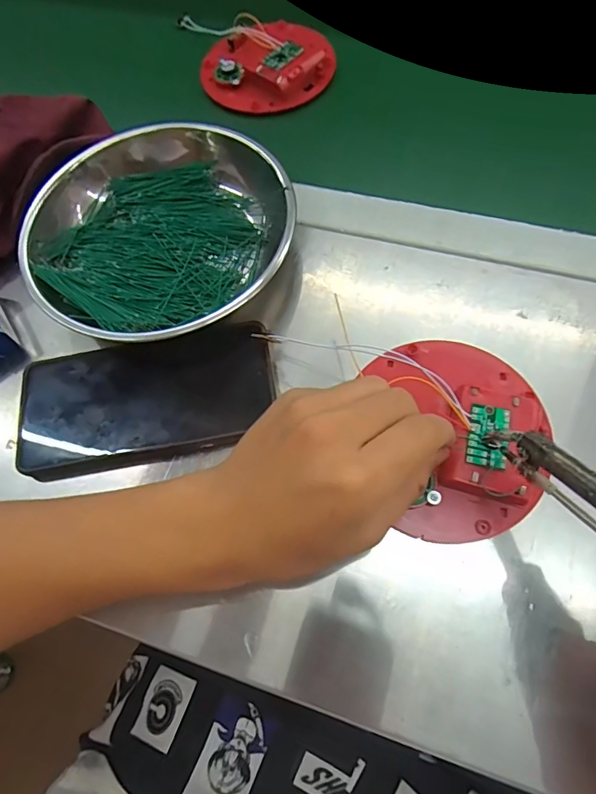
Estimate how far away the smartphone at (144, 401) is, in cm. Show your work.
Edges: (18, 426), (275, 378)
Real size across the line of sight: about 16.7 cm
Size in pixels = sqrt((275 - 18)^2 + (426 - 378)^2) = 261 px
Focal length: about 460 px
Distance from the camera = focal length * real size / size in pixels = 460 * 16.7 / 261 = 29.4 cm
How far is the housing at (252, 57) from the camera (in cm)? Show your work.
Edges: (200, 67), (337, 67)
Real size across the line of sight: about 12.5 cm
Size in pixels = 337 - 200 = 137 px
Distance from the camera = focal length * real size / size in pixels = 460 * 12.5 / 137 = 42.0 cm
